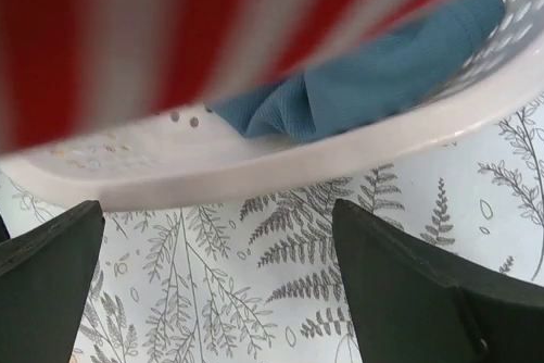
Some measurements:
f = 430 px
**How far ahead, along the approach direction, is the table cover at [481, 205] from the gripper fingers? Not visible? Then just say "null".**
2.4 centimeters ahead.

